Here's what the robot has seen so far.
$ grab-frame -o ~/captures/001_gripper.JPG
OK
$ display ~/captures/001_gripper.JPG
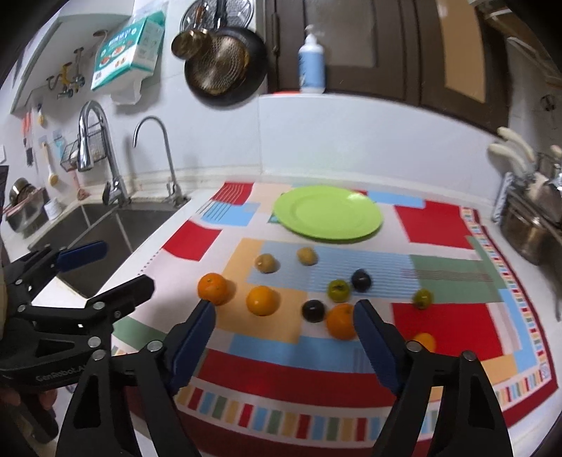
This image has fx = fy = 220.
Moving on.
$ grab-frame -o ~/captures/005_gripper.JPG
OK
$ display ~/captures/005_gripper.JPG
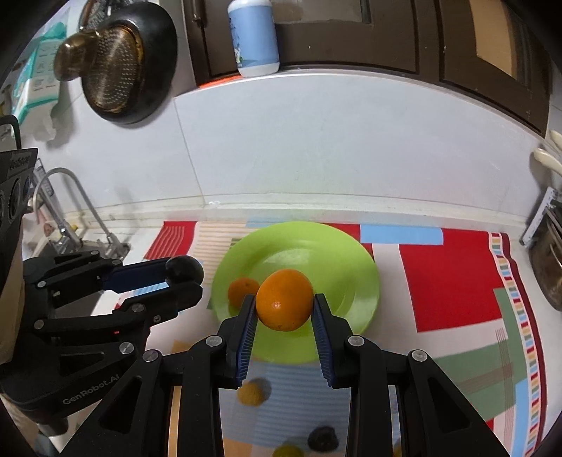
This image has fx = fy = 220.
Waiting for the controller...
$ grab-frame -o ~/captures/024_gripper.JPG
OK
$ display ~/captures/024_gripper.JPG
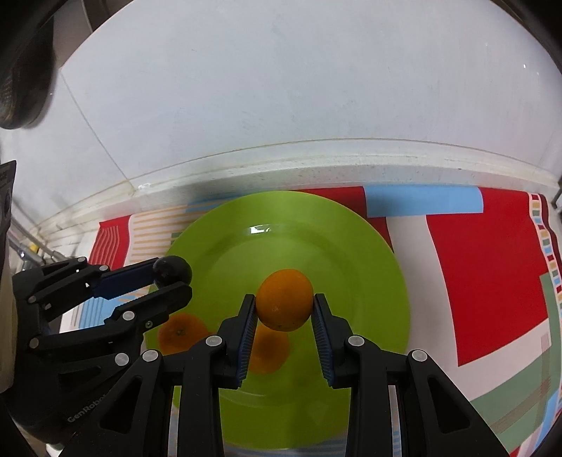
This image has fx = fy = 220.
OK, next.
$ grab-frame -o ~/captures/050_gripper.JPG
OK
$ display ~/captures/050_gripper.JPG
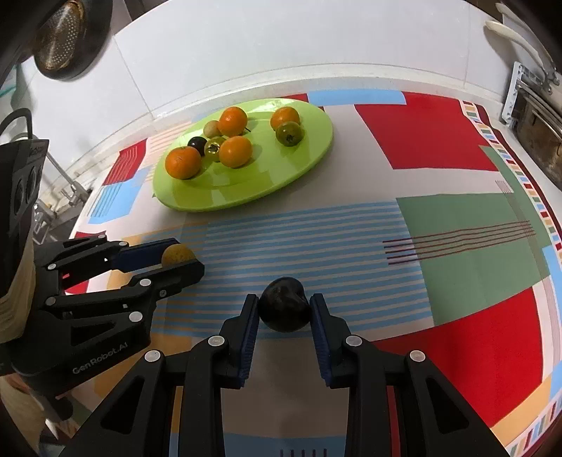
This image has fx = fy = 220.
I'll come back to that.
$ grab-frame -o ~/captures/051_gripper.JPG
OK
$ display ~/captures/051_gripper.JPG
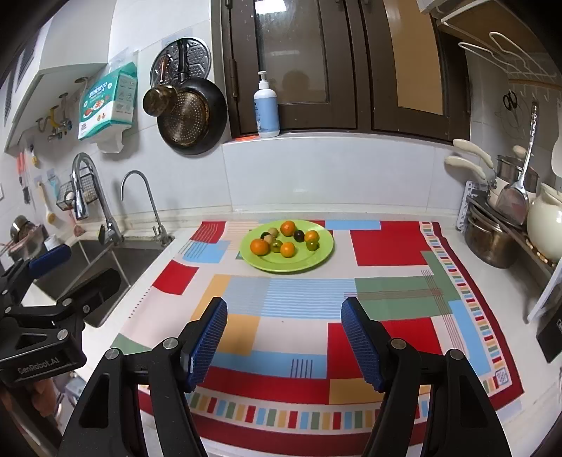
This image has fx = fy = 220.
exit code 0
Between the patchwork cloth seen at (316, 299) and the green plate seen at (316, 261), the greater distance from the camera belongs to the green plate.
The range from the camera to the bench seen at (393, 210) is 550 mm.
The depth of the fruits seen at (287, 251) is 466 mm.
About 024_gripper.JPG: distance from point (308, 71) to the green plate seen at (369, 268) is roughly 157 mm
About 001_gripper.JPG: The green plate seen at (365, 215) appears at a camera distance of 414 mm.
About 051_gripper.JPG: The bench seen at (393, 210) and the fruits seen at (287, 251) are 328 mm apart.
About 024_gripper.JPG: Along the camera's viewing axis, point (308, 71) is 124 mm out.
